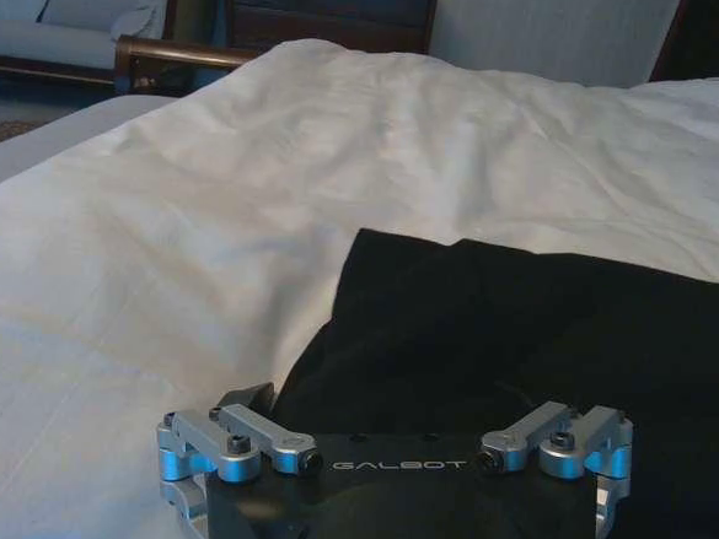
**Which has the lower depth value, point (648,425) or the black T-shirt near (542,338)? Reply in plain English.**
Closer: point (648,425)

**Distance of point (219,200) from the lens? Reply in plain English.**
The depth is 12.3 inches.

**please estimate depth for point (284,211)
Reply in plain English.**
I'd say 12.7 inches.

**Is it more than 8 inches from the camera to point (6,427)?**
No.

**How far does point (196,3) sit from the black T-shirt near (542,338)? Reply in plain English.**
It comes to 118.4 inches.

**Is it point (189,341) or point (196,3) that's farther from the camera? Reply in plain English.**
I think point (196,3).

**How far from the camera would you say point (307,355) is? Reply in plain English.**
The camera is 8.4 inches from point (307,355).

